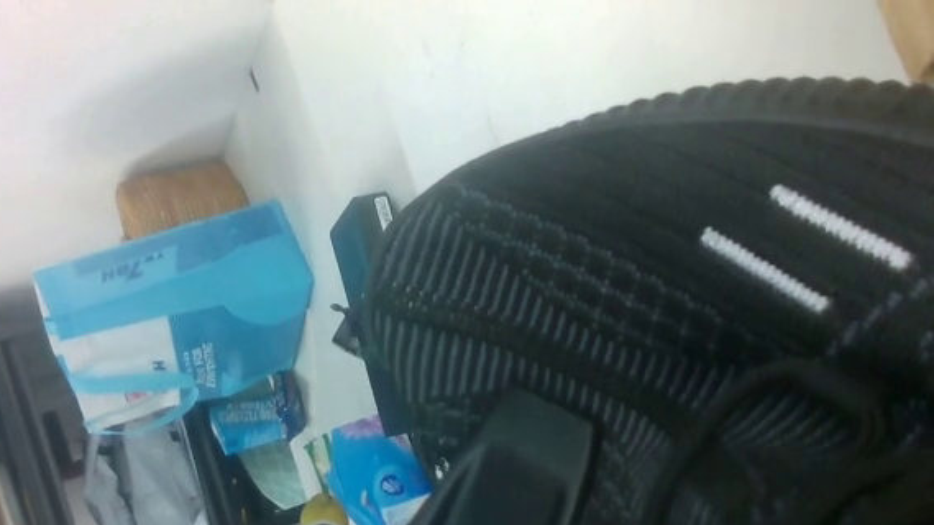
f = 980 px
The maximum extent of the blue bag near <166, 320> is roughly 30.1 cm.
